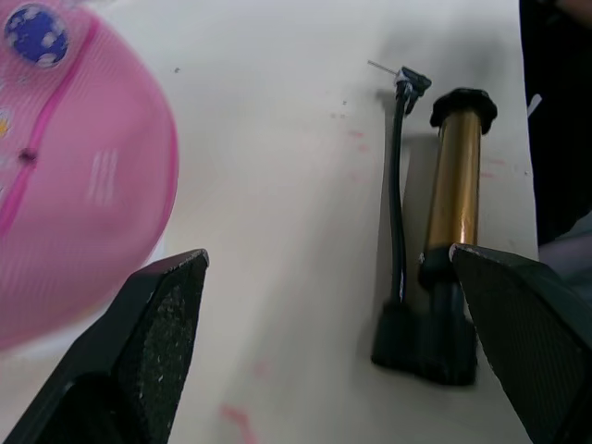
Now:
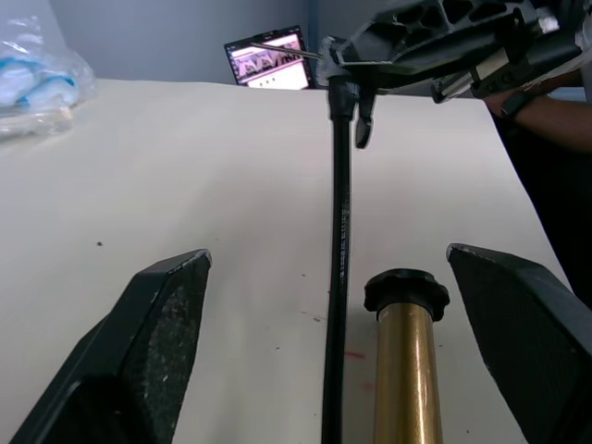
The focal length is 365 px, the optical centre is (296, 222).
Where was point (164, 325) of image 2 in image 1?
on the gripper
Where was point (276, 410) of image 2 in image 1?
[298, 151]
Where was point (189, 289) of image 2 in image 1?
on the gripper
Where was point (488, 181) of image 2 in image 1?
[487, 41]
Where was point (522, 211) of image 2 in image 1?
[506, 62]
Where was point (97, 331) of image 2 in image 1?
on the gripper
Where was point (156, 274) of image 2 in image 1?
on the gripper
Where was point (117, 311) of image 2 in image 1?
on the gripper
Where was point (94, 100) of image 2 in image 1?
out of view
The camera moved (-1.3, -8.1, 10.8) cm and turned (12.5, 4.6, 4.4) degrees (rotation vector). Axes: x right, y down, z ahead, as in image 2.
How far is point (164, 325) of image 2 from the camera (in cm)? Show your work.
In image 1: it moves with the camera, so can't triangulate
Depth ≈ 6.8 cm
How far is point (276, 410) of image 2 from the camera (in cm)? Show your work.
In image 1: (298, 151)
Lens distortion: small
Corrected for the turn = (298, 151) rotated by (-12.5, -4.6, -4.4) degrees = (266, 233)
Parallax in y = 233 − 410 = -177 px
Pixels from centre = 233 − 222 = 11 px
Depth = (focal length × move down − pixels from centre × move ahead) / parallax = (365 × (-8.1) − 11 × 10.8) / (-177) = (-2956.5 − 118.8) / (-177) = -3075.3 / (-177) = 17.4 cm
